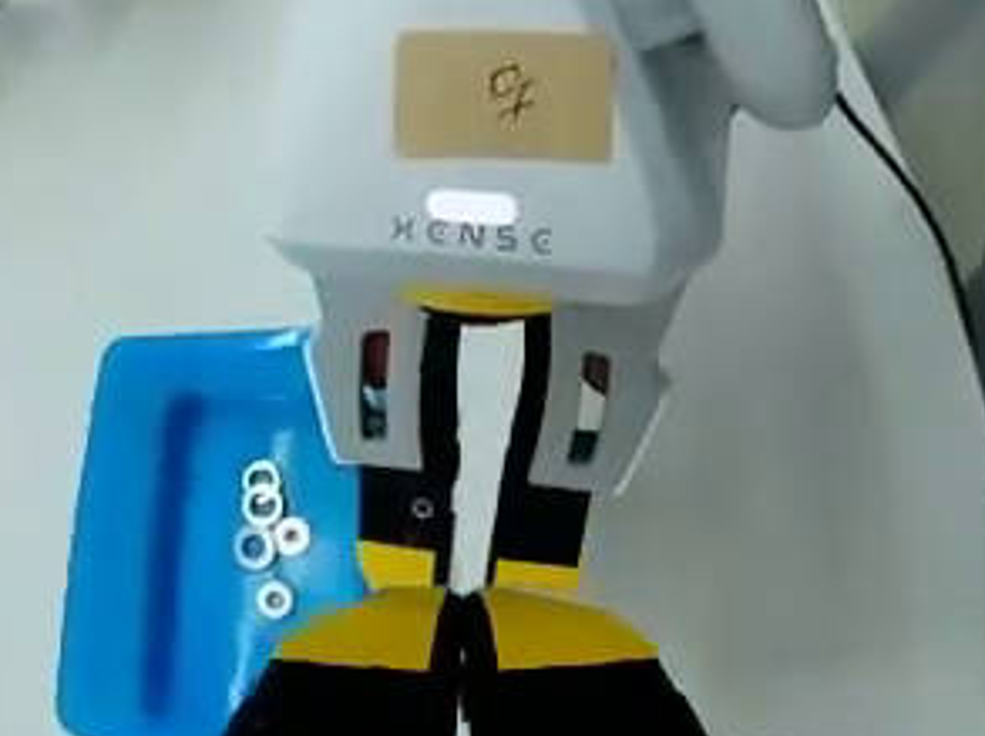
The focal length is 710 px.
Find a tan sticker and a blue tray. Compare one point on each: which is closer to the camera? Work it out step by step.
Tan sticker: at (479, 95), depth ~ 8.0 cm
Blue tray: at (169, 643), depth ~ 25.2 cm
Compare the depths: 8.0 < 25.2
Answer: tan sticker
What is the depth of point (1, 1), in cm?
54.8
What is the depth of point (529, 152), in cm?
8.0
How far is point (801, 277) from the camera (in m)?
0.315
